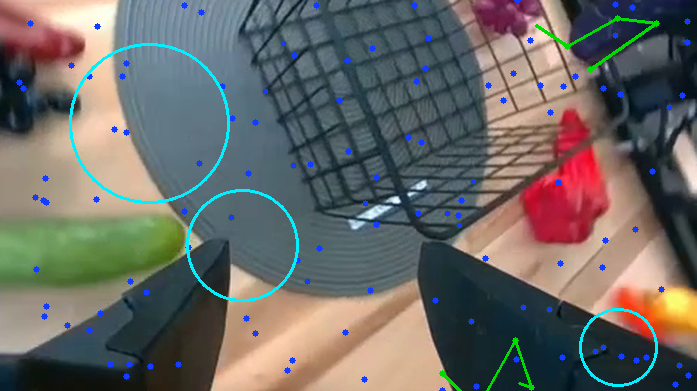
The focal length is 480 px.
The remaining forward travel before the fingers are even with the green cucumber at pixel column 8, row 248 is twelve centimetres.
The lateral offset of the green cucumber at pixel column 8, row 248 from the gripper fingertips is fifteen centimetres to the left.
